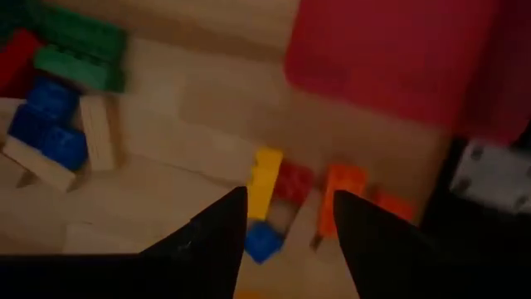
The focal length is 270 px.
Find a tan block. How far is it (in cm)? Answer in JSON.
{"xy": [46, 169], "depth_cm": 26.4}
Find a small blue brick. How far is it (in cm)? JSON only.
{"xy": [264, 240], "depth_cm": 26.3}
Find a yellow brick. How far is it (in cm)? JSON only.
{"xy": [260, 186], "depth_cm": 24.6}
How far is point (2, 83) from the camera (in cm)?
23.8
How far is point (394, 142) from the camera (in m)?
0.270
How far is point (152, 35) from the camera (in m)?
0.262
